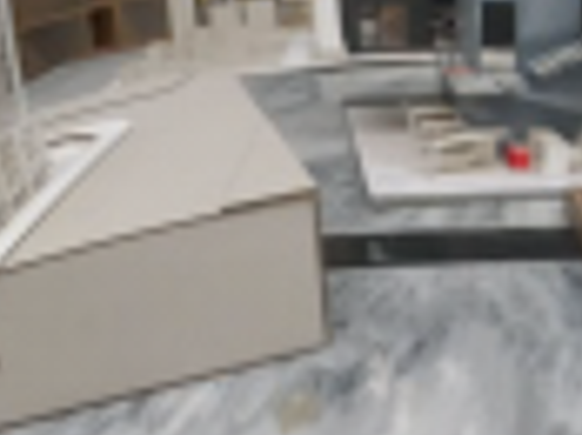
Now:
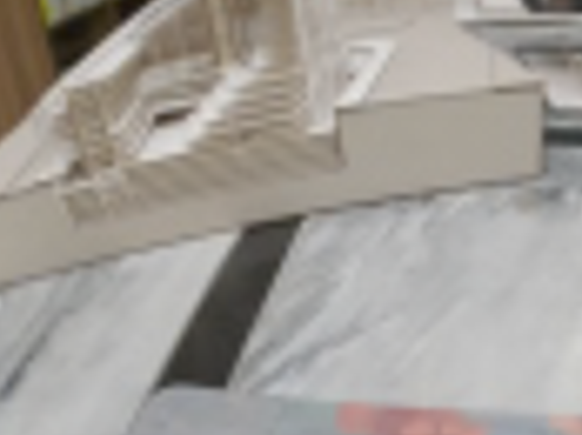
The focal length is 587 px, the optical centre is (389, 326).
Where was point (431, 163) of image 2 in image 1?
[134, 348]
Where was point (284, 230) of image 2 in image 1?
out of view
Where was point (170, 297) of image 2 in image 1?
out of view
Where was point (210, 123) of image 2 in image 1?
out of view
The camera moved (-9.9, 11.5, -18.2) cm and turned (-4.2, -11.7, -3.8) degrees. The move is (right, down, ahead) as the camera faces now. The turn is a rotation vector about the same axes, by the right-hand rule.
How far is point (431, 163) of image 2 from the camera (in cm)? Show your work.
Match in image 1: (134, 348)
Lens distortion: too large to triangulate
Depth by eye ≈ 46.0 cm
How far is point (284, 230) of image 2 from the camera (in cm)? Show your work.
Match in image 1: out of view, so can't triangulate
Depth by eye ≈ 45.6 cm
